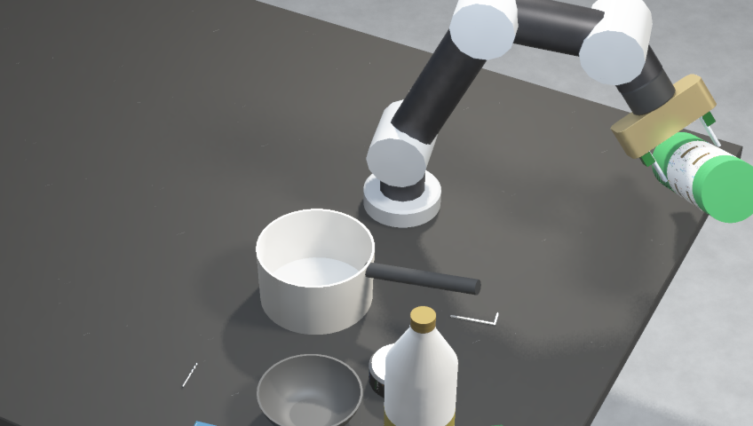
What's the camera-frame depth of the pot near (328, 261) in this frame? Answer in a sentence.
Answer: The depth is 2.39 m.
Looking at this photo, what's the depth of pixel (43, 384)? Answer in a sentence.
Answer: I'd estimate 2.20 m.
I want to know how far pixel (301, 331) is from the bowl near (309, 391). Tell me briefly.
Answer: Straight line: 0.12 m.
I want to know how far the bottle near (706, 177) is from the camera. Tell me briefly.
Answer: Approximately 2.16 m.
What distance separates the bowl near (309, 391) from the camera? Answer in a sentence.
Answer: The bowl near (309, 391) sits about 2.18 m away.
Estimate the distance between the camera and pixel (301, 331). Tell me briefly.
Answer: Roughly 2.28 m from the viewpoint.
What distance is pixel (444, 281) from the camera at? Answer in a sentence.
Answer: The camera is 2.20 m from pixel (444, 281).
